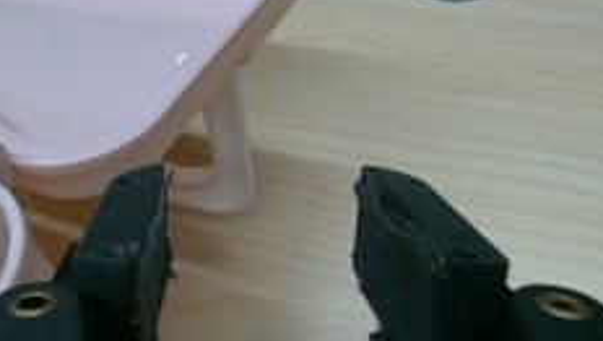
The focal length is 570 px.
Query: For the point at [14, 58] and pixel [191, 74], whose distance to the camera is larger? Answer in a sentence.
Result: Of the point at [14, 58] and pixel [191, 74], the one with the larger depth is the point at [14, 58].
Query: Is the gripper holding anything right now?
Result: No, its jaws are open with nothing between them.
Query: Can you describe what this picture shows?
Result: Two dark gripper jaws with worn edges are over a pale wood-grain surface, with a pale pinkish tray-like item on a curved leg at the upper left and part of a pale rounded item at the left edge.
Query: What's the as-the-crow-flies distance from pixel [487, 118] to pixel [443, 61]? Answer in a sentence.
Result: A string stretched from pixel [487, 118] to pixel [443, 61] would measure 0.048 m.
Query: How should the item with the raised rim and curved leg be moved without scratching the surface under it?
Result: Lift it clear of the surface before moving it, rather than dragging it.
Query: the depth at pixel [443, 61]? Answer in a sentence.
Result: Pixel [443, 61] lies at roughly 0.326 m from the camera.
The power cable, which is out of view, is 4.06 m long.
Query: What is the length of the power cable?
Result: 4.06 m
